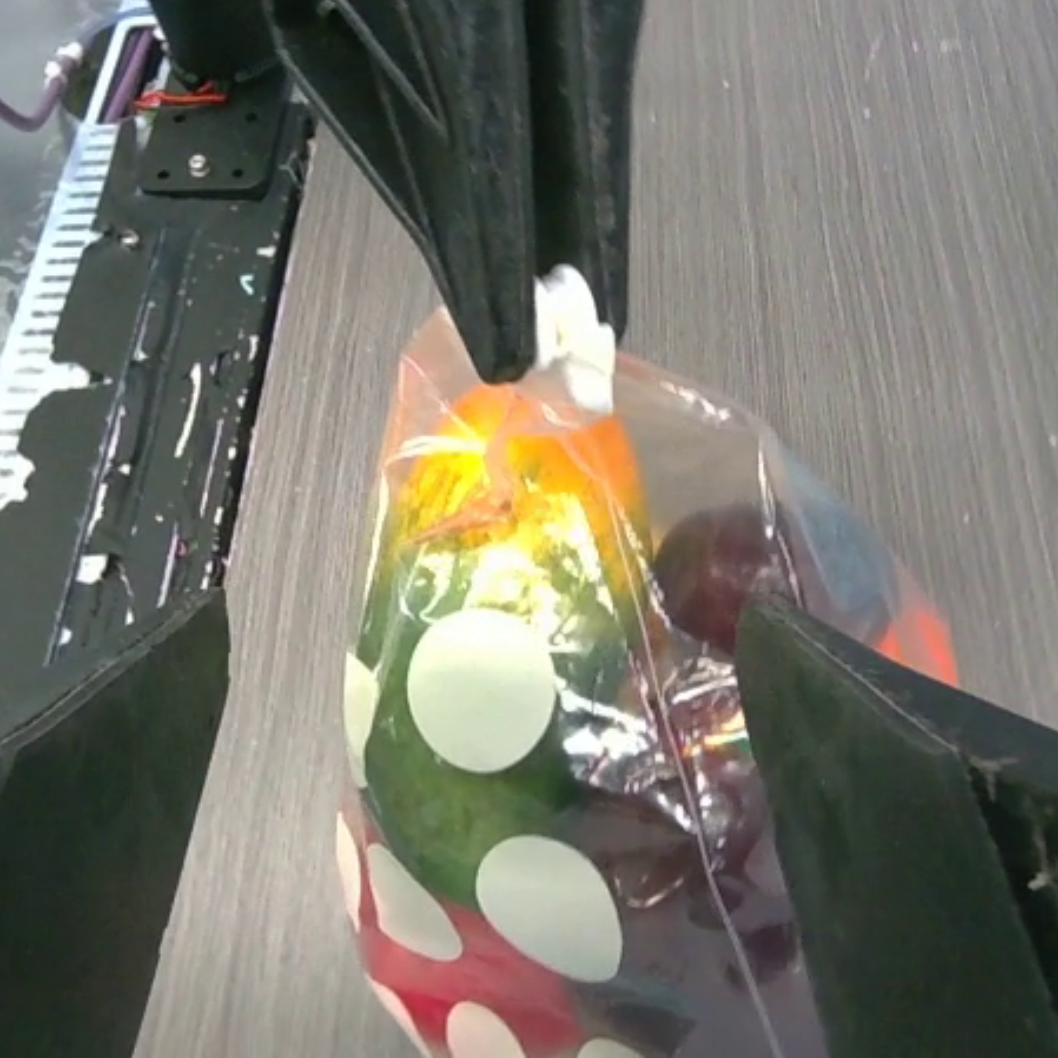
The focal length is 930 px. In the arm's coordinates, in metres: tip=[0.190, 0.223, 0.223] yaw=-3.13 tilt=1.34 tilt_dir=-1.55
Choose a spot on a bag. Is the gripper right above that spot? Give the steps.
Bag: at (564, 887)
Going straight down, the gripper lands at: (483, 651)
Offset right in the picture ≈ 0.014 m
Offset up in the picture ≈ -0.039 m
Picture right, in the arm's axes = (cos(yaw), sin(yaw)) = (cos(-3.13), sin(-3.13)) = (-1.000, -0.012)
Picture up, in the arm's axes = (-sin(yaw), cos(yaw)) = (0.012, -1.000)
Move = offset right × picture right + offset up × picture up = 0.014 × (-1.000, -0.012) + (-0.039) × (0.012, -1.000) = (-0.014, 0.039) m
Target = tip + move = (0.190, 0.223) + (-0.014, 0.039) = (0.176, 0.262) m
Length of the move = √((-0.014)² + 0.039²) = 0.041 m
Lined up (within 0.02 m)? 0.041 ≥ 0.02, so no
